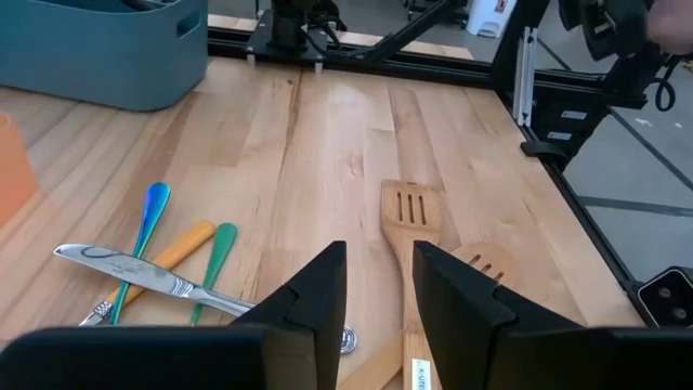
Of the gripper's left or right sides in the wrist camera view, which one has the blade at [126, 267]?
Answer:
left
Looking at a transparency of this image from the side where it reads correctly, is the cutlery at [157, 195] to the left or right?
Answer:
left
